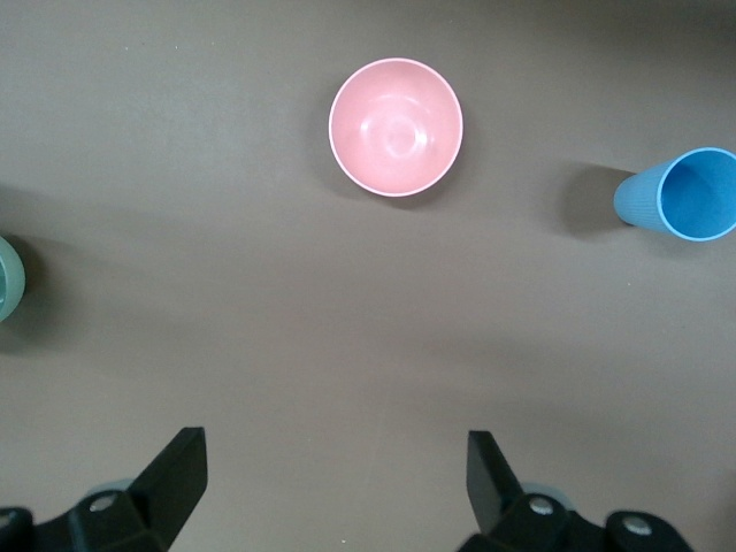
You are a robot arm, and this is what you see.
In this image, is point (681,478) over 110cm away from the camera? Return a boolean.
false
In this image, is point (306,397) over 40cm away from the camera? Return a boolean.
true
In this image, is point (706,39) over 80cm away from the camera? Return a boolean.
false
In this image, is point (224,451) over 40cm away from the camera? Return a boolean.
true
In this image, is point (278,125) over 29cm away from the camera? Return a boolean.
true
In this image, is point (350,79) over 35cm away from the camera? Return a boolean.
true
